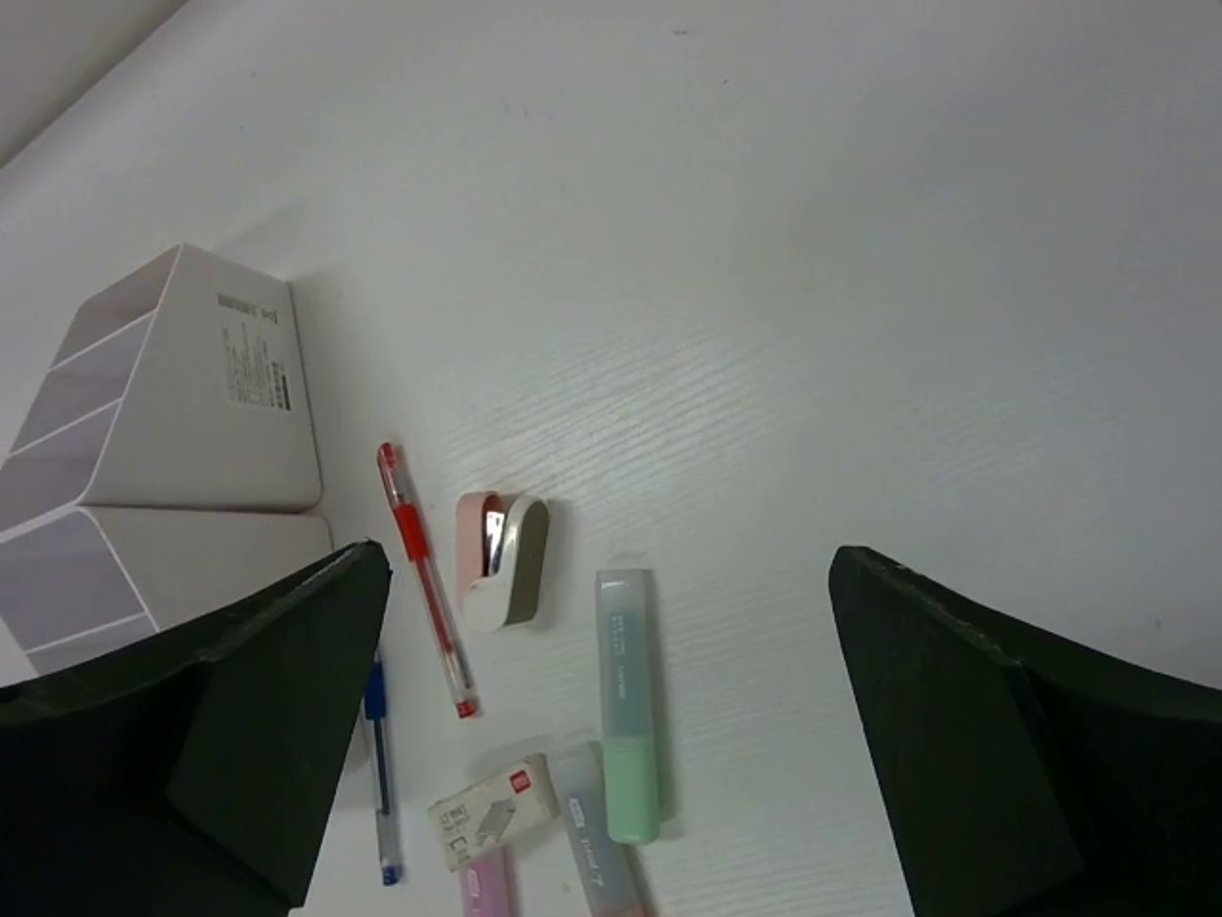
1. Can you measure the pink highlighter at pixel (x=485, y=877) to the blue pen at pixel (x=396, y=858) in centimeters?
5.9 centimetres
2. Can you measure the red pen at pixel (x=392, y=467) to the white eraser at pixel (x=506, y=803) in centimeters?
17.9 centimetres
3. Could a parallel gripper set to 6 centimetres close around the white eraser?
yes
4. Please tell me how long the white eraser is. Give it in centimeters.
5.6 centimetres
